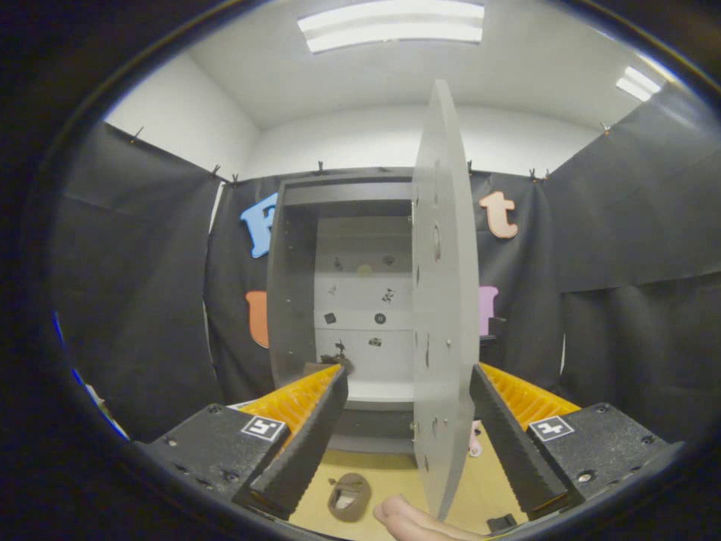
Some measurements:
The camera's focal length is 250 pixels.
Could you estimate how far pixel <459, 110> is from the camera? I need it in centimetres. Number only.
130.3
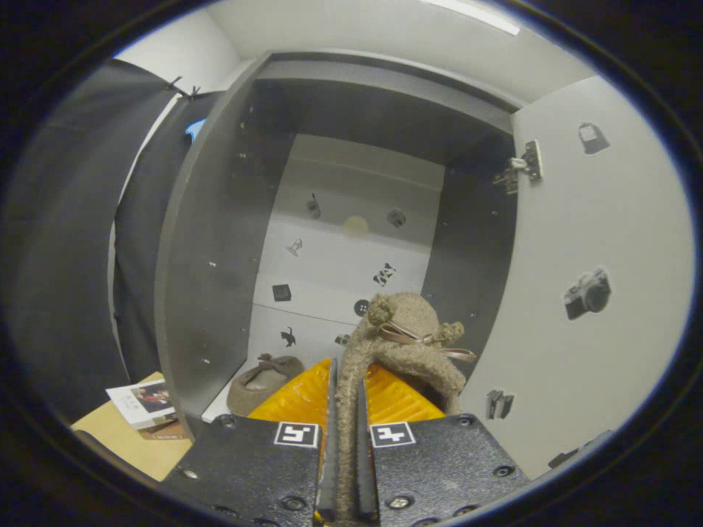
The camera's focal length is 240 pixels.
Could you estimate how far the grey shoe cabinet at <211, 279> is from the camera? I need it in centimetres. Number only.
27.7
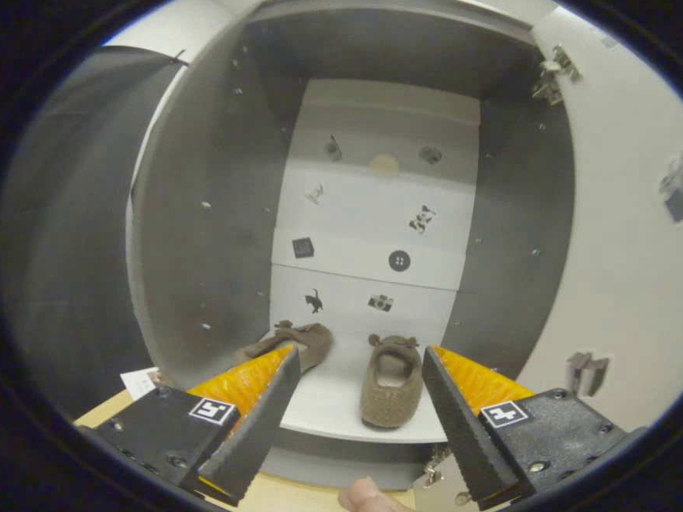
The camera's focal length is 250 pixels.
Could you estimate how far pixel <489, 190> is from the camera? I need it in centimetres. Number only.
33.6
